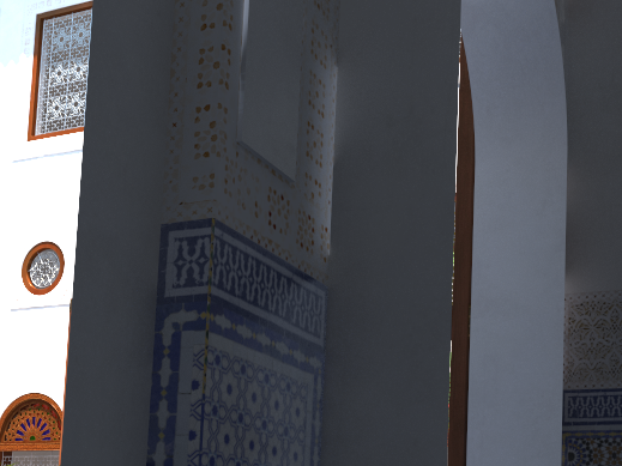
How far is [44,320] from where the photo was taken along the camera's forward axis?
734cm

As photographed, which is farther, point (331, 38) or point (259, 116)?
point (331, 38)

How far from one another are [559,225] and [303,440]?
0.87m

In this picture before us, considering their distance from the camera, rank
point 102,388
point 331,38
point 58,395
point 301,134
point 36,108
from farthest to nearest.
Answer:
1. point 36,108
2. point 58,395
3. point 331,38
4. point 301,134
5. point 102,388

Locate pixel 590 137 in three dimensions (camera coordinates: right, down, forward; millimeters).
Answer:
(746, -246, 2936)

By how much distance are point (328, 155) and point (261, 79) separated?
0.21 meters

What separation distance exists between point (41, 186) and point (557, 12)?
5.43 meters

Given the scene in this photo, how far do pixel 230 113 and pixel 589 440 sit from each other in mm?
1755

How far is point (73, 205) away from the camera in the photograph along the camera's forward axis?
751cm

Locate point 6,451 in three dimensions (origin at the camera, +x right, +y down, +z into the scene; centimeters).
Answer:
(-213, 150, 718)

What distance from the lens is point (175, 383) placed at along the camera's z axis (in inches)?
46.1

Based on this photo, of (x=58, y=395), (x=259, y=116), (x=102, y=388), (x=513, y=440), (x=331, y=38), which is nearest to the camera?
(x=102, y=388)

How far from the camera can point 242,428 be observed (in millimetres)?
1218

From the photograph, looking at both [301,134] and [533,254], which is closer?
[301,134]

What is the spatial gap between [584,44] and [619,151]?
0.33m

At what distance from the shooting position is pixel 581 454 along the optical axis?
2674 millimetres

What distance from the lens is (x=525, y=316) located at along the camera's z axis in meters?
2.01

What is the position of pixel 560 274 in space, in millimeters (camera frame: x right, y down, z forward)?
(468, 80, 2006)

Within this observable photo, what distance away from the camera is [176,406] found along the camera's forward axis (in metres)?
1.16

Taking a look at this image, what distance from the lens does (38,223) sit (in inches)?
300

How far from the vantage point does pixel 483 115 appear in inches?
84.9

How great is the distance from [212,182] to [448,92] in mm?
409

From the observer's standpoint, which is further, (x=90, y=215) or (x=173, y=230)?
(x=173, y=230)
